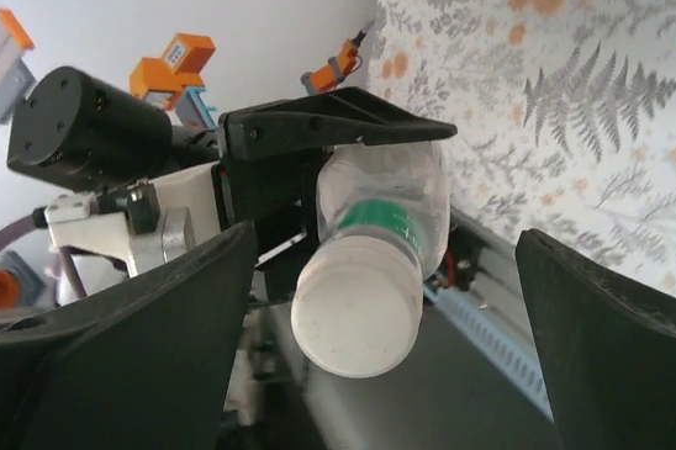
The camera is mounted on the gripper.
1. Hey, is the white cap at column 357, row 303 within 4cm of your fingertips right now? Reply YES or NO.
YES
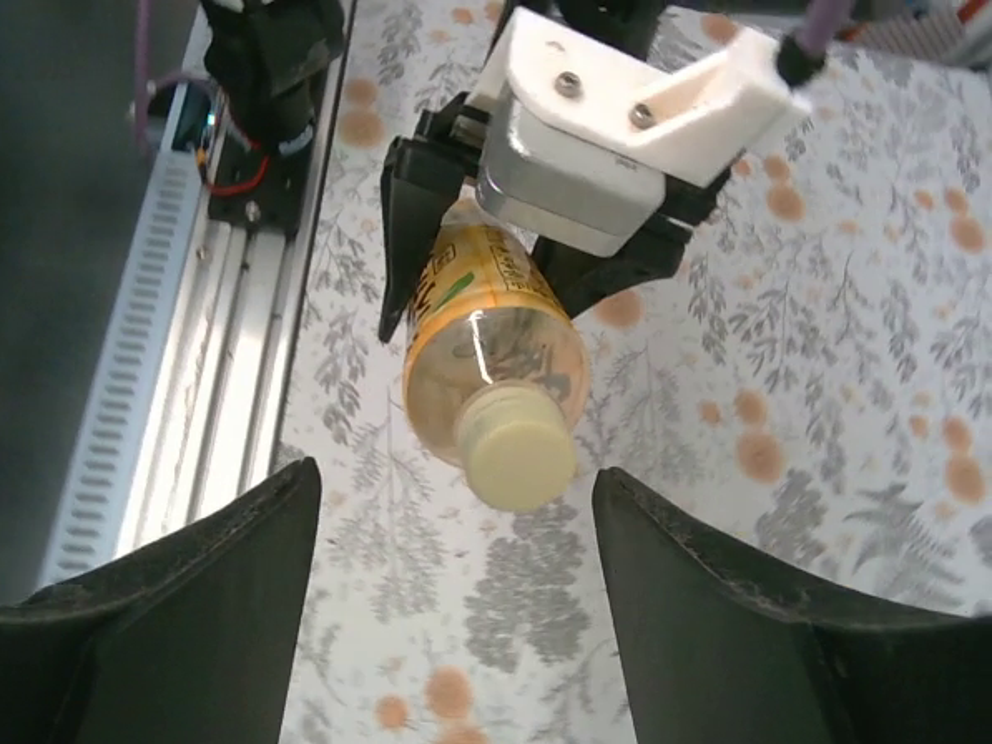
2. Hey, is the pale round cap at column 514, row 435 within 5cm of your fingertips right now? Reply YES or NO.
YES
